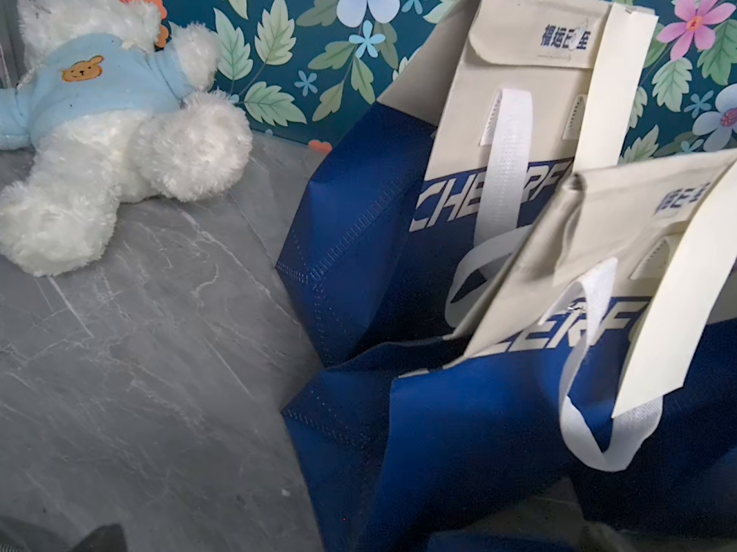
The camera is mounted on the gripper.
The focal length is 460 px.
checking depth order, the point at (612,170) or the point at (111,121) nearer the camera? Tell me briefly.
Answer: The point at (612,170) is in front.
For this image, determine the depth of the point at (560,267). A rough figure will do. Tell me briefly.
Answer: Somewhere near 19 cm.
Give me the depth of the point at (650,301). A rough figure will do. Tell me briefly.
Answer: It's about 23 cm away.
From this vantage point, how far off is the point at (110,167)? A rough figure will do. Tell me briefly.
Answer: The camera is 37 cm from the point at (110,167).
